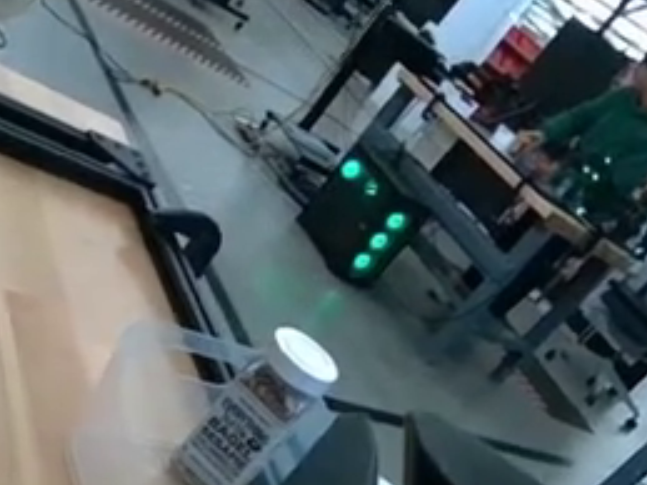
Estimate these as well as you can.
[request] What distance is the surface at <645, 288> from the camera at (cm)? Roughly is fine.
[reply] 423 centimeters
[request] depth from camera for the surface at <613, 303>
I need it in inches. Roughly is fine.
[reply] 169 inches
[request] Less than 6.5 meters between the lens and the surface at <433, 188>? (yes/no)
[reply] Yes
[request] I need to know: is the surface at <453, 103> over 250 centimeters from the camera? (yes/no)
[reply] Yes
